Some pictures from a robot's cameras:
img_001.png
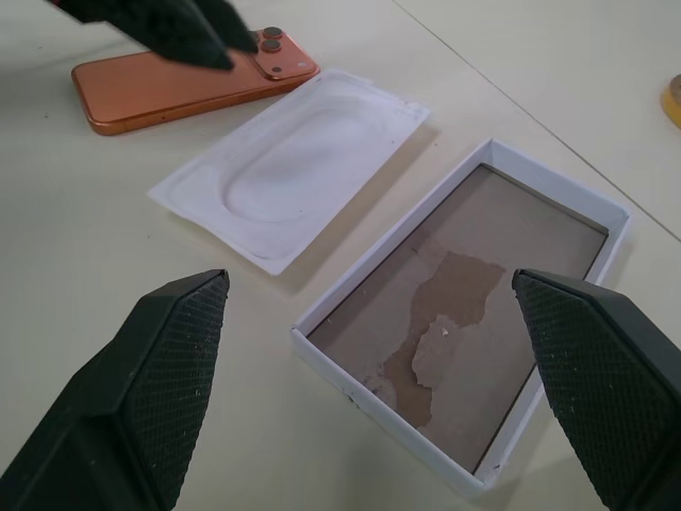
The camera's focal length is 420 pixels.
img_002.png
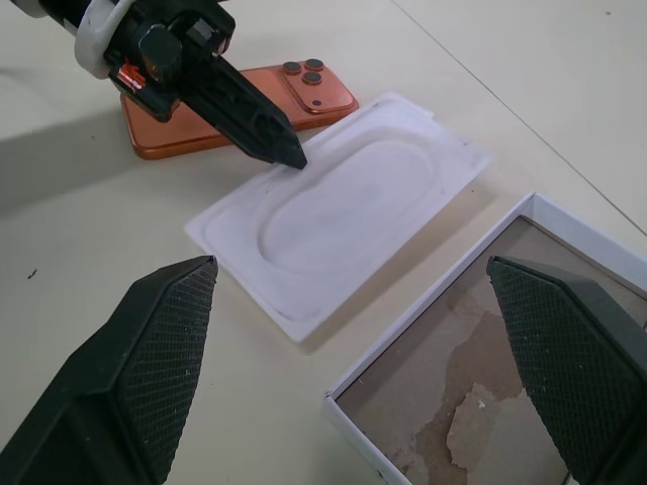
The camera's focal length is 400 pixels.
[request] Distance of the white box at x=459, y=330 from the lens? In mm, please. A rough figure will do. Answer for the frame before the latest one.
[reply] 212
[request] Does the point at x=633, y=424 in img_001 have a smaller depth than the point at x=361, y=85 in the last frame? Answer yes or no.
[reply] Yes.
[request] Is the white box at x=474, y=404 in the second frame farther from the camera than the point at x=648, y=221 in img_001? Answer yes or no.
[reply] No.
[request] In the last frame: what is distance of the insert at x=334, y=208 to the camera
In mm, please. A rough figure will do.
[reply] 239
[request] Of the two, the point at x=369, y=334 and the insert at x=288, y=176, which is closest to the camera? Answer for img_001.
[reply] point at x=369, y=334
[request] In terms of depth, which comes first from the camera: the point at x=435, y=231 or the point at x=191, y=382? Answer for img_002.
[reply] point at x=191, y=382
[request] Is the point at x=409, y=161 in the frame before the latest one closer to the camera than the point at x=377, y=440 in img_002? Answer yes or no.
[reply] No.
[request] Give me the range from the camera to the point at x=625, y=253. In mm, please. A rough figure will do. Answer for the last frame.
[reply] 232
